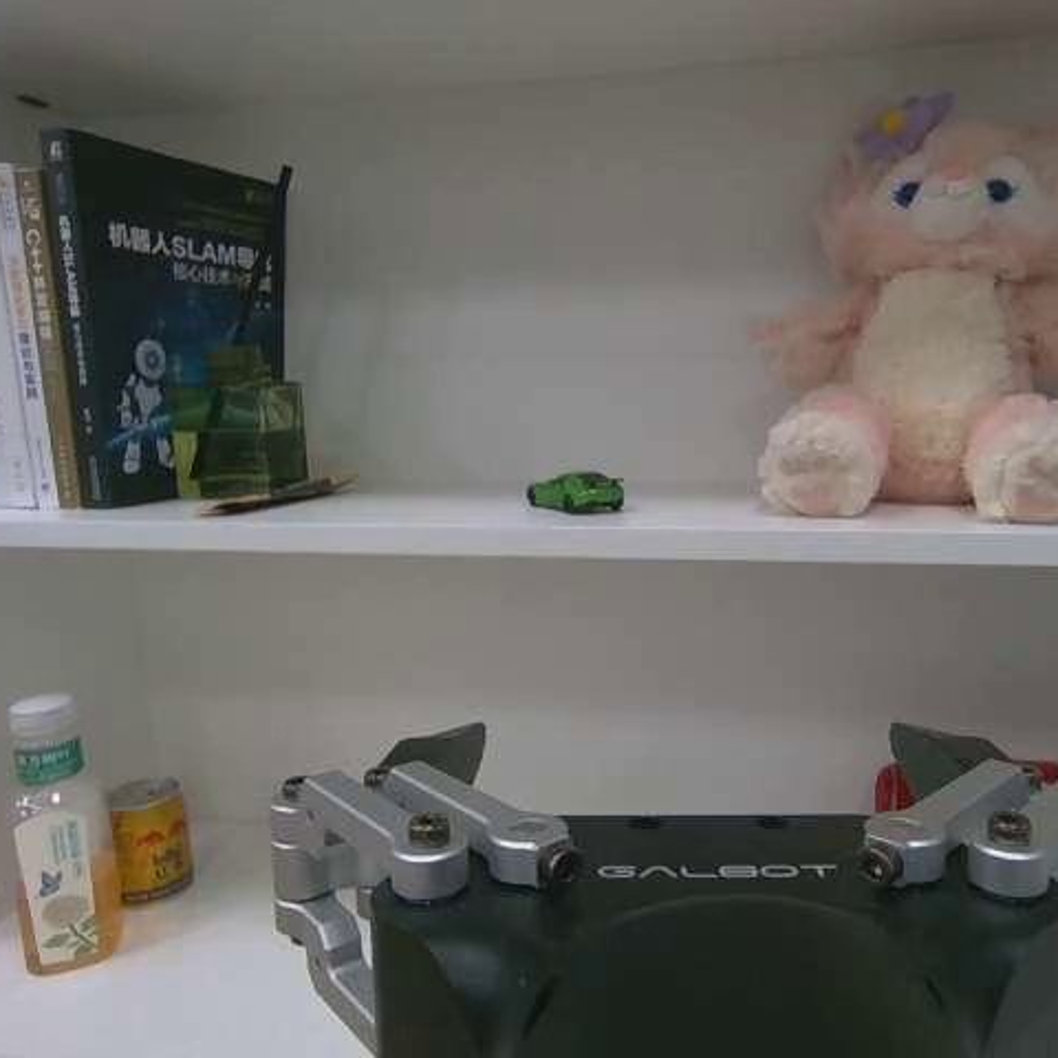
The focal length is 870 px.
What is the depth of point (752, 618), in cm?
73.1
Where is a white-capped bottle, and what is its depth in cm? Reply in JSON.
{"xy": [71, 887], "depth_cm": 64.0}
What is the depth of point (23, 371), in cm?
61.4
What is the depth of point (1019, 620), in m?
0.69
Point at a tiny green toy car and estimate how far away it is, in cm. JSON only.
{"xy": [585, 490], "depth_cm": 54.1}
